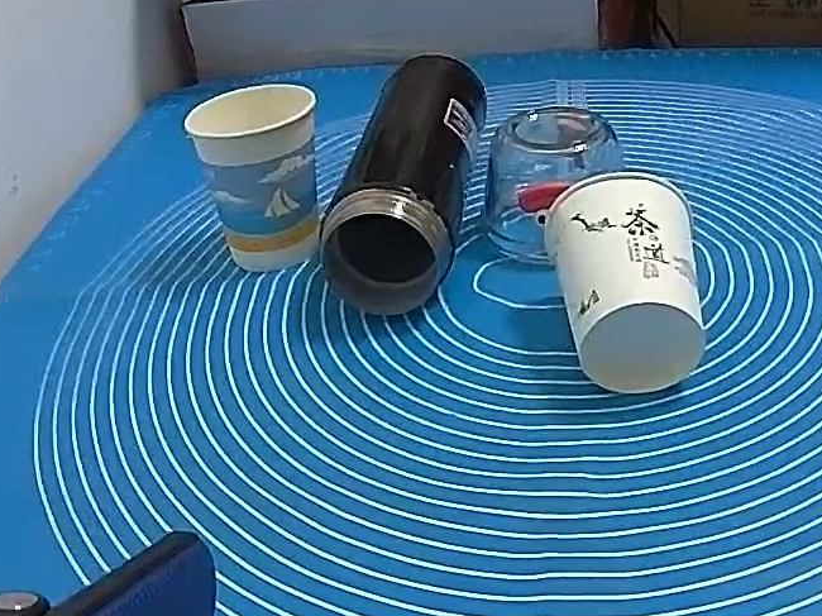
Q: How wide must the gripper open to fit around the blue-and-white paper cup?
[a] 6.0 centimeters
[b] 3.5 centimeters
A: a
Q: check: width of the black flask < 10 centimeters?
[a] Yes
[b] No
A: a
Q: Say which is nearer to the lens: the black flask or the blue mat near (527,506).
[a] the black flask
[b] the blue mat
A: b
